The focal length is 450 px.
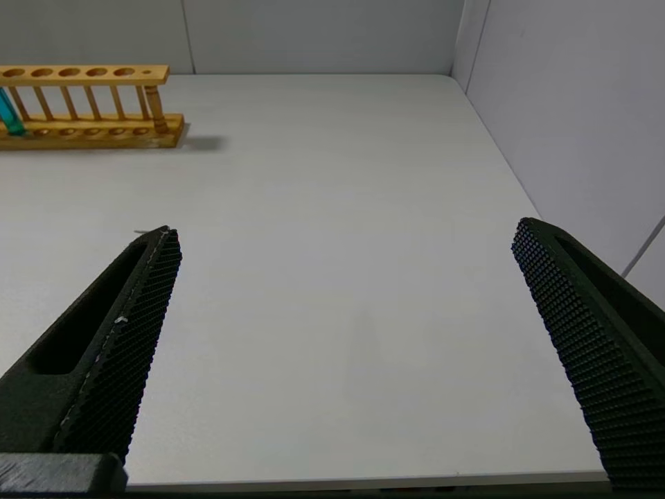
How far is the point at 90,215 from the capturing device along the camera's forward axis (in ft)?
1.395

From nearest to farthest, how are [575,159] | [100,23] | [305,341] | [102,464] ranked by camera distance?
[102,464], [305,341], [575,159], [100,23]

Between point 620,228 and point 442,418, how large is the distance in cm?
23.4

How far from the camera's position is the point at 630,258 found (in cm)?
38.1

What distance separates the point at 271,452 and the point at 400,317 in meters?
0.156

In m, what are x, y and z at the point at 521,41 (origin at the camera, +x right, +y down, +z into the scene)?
(0.232, -0.256, 0.565)

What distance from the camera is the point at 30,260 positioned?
0.356 metres

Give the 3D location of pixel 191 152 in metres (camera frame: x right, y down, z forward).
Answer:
(-0.176, -0.120, 0.554)

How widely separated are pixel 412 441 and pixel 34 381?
10.10 inches

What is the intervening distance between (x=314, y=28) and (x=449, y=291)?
53.6cm

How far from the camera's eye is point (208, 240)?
41.9 centimetres

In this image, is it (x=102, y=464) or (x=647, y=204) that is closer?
(x=102, y=464)

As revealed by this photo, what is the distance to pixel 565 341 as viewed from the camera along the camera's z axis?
102mm

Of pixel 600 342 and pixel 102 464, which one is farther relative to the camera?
pixel 600 342

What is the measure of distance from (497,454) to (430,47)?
2.252 ft

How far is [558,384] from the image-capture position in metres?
0.336

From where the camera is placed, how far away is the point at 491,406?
1.026 ft

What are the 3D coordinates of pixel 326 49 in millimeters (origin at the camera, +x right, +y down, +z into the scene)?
(-11, -336, 761)

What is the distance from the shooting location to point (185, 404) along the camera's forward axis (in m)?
0.269

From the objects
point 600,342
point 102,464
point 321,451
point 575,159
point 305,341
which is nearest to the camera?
point 102,464

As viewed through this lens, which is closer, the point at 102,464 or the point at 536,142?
the point at 102,464

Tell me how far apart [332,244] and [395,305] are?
0.092 metres

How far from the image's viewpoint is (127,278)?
0.321ft
